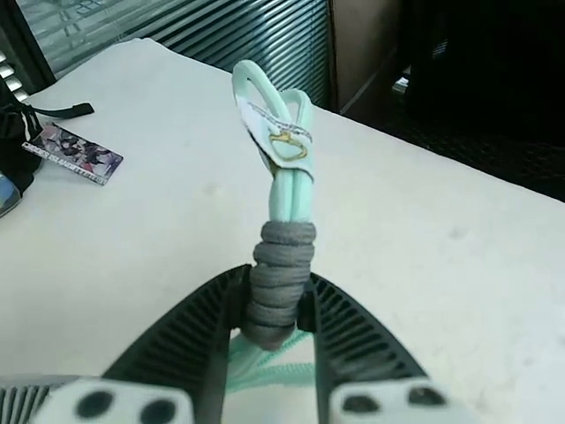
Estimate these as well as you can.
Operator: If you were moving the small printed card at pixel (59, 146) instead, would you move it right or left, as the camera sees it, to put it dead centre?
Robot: right
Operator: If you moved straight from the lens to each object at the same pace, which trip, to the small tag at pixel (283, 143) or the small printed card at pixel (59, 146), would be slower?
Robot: the small printed card
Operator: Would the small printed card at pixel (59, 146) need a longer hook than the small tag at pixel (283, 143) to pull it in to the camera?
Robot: yes
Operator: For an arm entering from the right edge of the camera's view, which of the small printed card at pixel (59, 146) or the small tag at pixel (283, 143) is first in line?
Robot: the small tag
